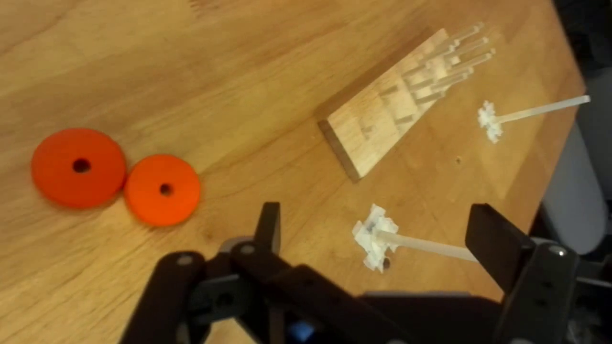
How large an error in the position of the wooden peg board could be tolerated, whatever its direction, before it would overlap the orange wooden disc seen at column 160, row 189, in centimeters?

approx. 10.4 cm

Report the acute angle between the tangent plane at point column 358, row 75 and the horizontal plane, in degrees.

approx. 0 degrees

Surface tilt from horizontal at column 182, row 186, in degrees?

approx. 2 degrees

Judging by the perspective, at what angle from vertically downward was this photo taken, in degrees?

approx. 38 degrees

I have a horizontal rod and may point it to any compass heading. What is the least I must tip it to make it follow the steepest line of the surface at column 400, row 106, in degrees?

approx. 1 degree

